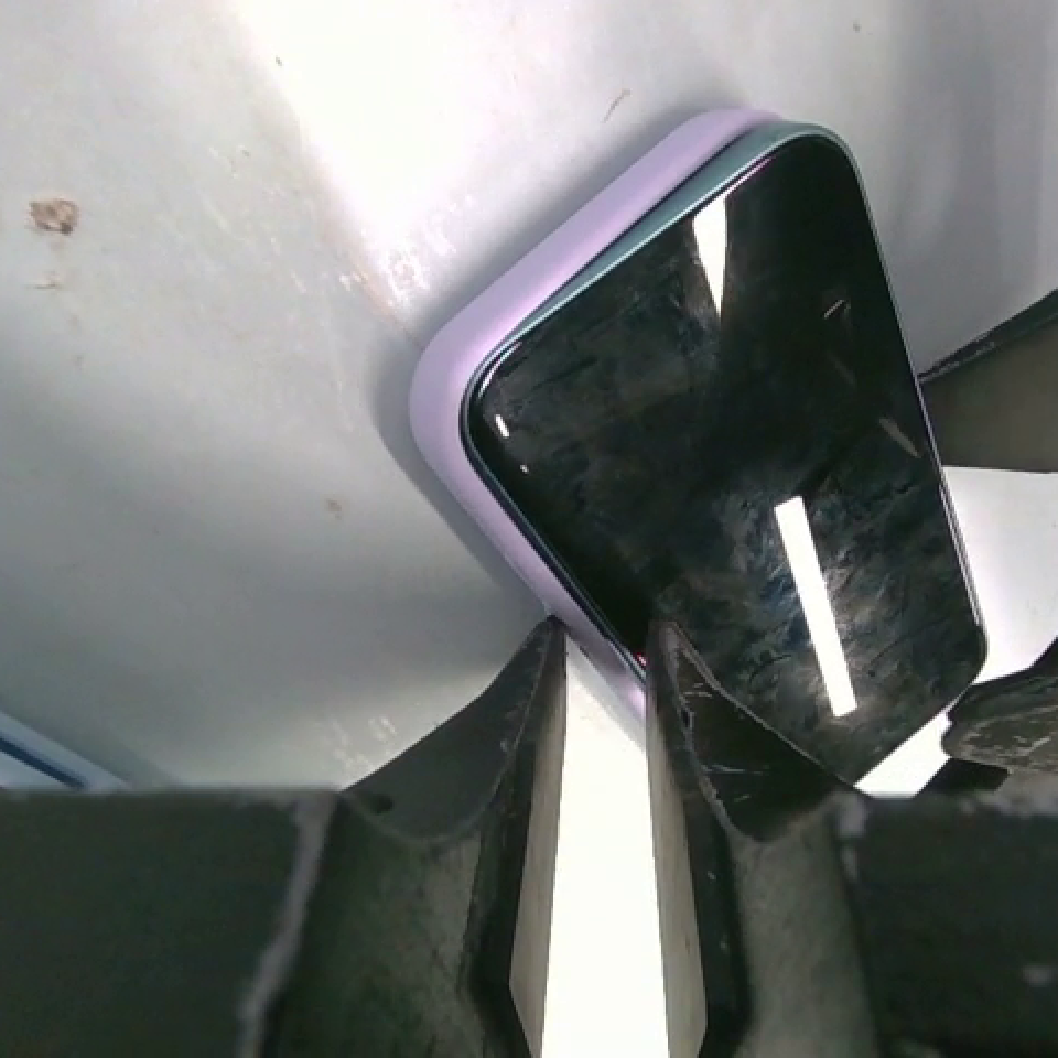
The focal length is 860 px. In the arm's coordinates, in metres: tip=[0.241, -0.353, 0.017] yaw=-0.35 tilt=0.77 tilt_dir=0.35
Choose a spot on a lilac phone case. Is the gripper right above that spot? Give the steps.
Lilac phone case: pixel (444, 371)
Going straight down, the gripper lands at: (603, 638)
Gap right in the picture ~ -0.026 m
Gap up in the picture ~ 0.050 m
Picture right, in the arm's axes = (cos(yaw), sin(yaw)) = (cos(-0.35), sin(-0.35)) = (0.939, -0.343)
Picture up, in the arm's axes = (-sin(yaw), cos(yaw)) = (0.343, 0.939)
Move = gap right * picture right + gap up * picture up = -0.026 * (0.939, -0.343) + 0.050 * (0.343, 0.939) = (-0.007, 0.056) m
New position = tip + move = (0.241, -0.353) + (-0.007, 0.056) = (0.234, -0.297) m
Distance to move = sqrt((-0.007)**2 + 0.056**2) = 0.056 m
Lined up (within 0.02 m)? 0.056 >= 0.02, so no
